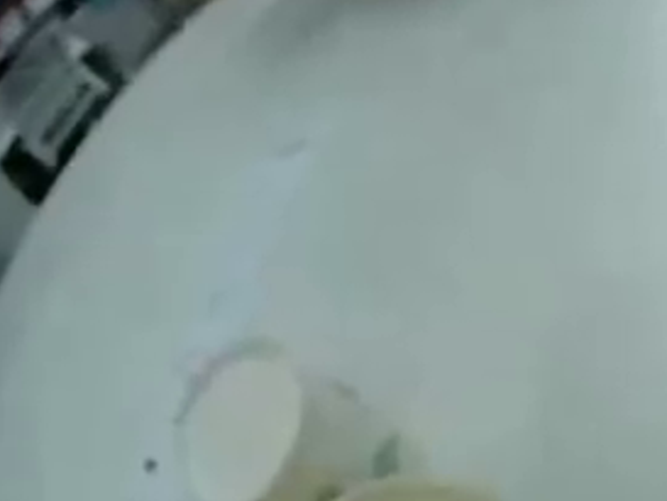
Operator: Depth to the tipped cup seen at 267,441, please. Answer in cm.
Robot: 13.6
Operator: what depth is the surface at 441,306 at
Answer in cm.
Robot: 23.4
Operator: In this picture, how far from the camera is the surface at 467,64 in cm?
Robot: 35.7
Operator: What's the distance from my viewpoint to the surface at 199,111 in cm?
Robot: 56.2
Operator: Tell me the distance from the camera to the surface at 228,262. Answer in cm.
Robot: 34.5
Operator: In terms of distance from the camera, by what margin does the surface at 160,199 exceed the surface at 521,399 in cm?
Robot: 28.5
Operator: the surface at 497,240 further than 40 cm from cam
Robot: No.
